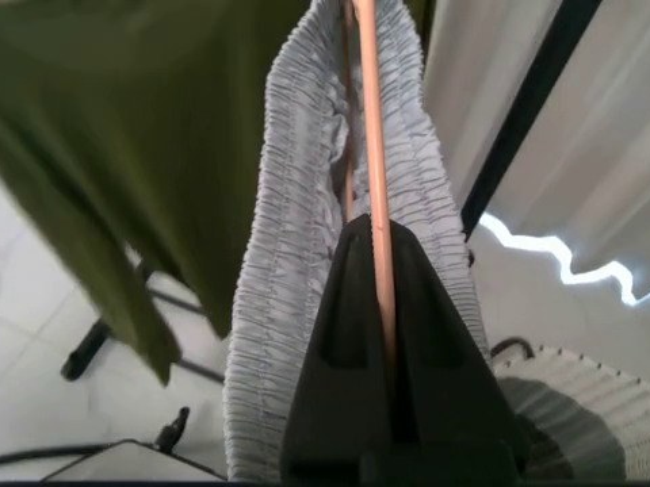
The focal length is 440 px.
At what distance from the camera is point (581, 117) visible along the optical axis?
992 millimetres

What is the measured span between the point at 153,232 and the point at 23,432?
0.87 meters

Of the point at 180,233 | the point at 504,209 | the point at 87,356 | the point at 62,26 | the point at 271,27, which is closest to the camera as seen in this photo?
the point at 62,26

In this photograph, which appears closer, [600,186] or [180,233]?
[180,233]

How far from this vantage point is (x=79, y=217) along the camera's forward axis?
430 millimetres

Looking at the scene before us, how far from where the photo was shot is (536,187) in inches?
47.97

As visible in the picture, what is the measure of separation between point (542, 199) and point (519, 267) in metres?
0.23

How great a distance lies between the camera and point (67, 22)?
32.2 cm

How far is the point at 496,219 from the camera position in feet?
4.57

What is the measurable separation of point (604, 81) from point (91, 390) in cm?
138.6

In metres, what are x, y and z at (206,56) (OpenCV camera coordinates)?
(-0.099, -0.158, 0.370)

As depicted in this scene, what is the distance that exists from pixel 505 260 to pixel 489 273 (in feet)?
0.26

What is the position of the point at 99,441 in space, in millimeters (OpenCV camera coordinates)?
(-524, 462, 1023)

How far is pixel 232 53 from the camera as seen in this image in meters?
0.38

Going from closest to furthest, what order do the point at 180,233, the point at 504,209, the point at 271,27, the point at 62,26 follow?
1. the point at 62,26
2. the point at 271,27
3. the point at 180,233
4. the point at 504,209

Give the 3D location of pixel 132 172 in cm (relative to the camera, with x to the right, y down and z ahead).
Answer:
(-18.0, -6.7, 41.4)

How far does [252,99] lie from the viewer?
0.42 meters

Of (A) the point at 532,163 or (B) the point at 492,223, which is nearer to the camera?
(A) the point at 532,163

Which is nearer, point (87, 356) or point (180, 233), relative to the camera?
point (180, 233)

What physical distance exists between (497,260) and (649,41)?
715mm

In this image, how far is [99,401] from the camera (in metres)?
1.07

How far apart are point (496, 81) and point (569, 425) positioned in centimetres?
75.8

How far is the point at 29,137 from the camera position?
36.6cm
